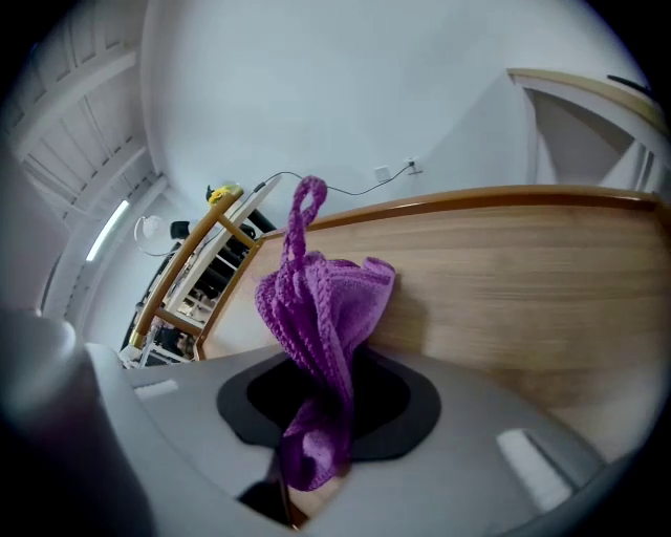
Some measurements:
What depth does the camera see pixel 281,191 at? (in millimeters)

About 1337 mm

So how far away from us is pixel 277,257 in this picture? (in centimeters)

About 26.2 cm

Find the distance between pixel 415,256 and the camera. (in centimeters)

About 11.1 cm

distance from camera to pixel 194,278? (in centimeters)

About 36.6 cm

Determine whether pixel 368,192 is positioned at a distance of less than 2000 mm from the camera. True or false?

True

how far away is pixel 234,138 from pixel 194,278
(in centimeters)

About 132.9 cm

